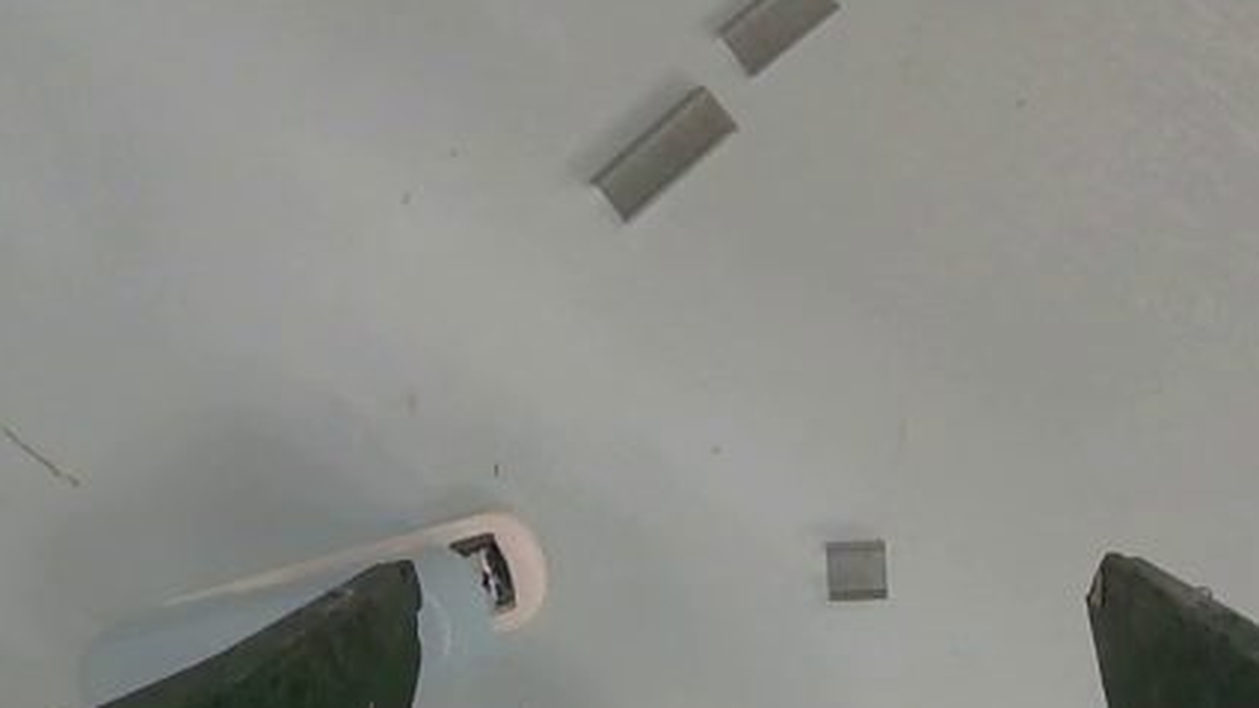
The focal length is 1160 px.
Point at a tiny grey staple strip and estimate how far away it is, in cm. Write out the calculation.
Pixel: (641, 176)
Edges: (611, 200), (720, 104)
Size in the image = sqrt((720 - 611)^2 + (200 - 104)^2) = 145 px
Actual size: about 3.5 cm
Depth = focal length * actual size / size in the image = 1160 * 3.5 / 145 = 28.0 cm
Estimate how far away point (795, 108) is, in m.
0.273
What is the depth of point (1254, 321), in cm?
27.0
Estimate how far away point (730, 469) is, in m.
0.284
